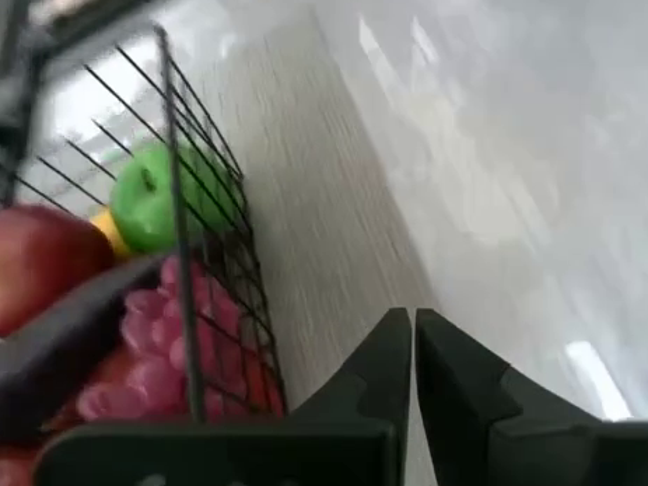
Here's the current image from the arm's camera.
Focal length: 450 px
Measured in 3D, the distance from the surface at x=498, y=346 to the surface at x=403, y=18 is 279 millimetres.
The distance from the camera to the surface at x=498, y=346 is 227 millimetres.
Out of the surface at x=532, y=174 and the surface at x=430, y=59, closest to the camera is the surface at x=532, y=174.
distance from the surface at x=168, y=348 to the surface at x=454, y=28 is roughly 302 millimetres
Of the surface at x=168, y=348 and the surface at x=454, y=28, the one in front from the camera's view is the surface at x=168, y=348.
